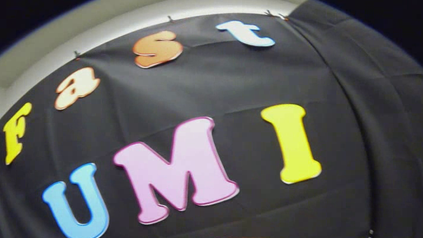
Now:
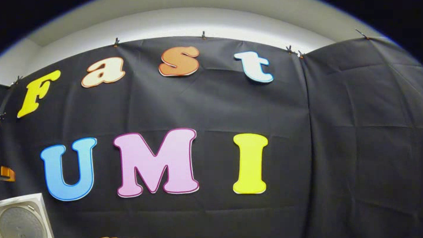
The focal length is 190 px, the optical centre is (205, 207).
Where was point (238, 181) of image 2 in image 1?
[285, 167]
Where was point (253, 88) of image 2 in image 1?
[258, 55]
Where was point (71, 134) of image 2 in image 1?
[65, 166]
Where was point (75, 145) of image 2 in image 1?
[73, 178]
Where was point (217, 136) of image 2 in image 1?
[240, 118]
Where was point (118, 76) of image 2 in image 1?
[93, 85]
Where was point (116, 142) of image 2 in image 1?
[117, 160]
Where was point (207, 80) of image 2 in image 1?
[200, 58]
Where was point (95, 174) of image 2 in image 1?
[107, 205]
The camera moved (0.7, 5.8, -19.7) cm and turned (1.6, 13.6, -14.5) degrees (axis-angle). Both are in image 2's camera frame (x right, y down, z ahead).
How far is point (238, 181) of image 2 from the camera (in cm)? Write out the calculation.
Match in image 1: (285, 167)
Lens distortion: too large to triangulate
Depth ~ 83.8 cm
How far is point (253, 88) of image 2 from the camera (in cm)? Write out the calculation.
Match in image 1: (258, 55)
Lens distortion: too large to triangulate
Depth ~ 77.2 cm
